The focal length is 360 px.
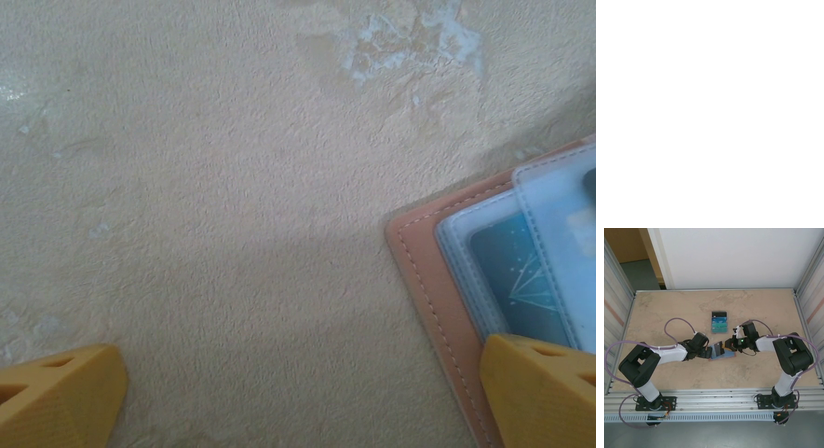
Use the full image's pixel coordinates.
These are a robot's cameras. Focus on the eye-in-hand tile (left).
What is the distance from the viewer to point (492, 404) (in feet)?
0.29

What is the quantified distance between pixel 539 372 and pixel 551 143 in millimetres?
67

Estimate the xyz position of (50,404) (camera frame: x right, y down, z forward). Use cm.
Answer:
(-4.7, 3.5, 6.9)

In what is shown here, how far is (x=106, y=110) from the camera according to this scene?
103 millimetres

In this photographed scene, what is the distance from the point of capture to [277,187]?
10.1 cm

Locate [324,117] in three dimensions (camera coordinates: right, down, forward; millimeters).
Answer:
(9, -29, 103)

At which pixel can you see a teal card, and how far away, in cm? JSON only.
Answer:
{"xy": [517, 280], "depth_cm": 9.1}

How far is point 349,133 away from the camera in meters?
0.10

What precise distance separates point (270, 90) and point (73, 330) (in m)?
0.09

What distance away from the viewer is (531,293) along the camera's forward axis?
9.1 cm

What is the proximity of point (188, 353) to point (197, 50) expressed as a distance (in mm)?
85

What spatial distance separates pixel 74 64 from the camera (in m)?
0.10

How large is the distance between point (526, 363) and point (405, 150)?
6.0 centimetres

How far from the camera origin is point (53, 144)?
3.99 inches

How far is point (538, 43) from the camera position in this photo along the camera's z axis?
10.7 cm
